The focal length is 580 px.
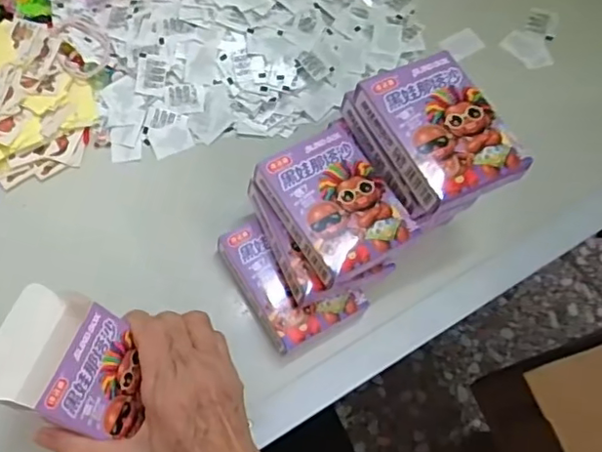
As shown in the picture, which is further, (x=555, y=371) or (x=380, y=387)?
(x=380, y=387)

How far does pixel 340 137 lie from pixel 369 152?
0.023m

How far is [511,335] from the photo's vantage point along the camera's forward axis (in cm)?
109.0

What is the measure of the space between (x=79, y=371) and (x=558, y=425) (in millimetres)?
285

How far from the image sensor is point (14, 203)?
414 mm

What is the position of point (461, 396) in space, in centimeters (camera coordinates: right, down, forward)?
(26.8, 29.5, 104.1)

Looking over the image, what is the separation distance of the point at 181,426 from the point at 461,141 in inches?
9.23

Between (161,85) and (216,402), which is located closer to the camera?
(216,402)

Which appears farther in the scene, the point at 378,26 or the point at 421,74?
the point at 378,26

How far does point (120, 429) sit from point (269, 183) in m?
0.177

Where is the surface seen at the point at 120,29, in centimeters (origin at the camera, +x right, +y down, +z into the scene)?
(-14.8, -16.0, 45.9)

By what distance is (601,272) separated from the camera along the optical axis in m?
1.156

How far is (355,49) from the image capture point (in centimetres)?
49.7

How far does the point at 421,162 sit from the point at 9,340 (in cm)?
25.6

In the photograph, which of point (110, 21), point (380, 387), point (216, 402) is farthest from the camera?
point (380, 387)

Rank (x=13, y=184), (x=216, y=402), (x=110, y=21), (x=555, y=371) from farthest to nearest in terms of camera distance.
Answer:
(x=110, y=21)
(x=13, y=184)
(x=555, y=371)
(x=216, y=402)

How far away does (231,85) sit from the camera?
0.454 metres

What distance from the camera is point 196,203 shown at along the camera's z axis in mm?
442

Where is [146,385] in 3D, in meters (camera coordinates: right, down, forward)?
(-0.088, 0.091, 0.316)

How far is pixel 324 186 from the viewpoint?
37.3 cm

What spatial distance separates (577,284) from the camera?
3.791 ft

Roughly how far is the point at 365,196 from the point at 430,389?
2.493 feet

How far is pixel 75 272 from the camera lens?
1.380 ft
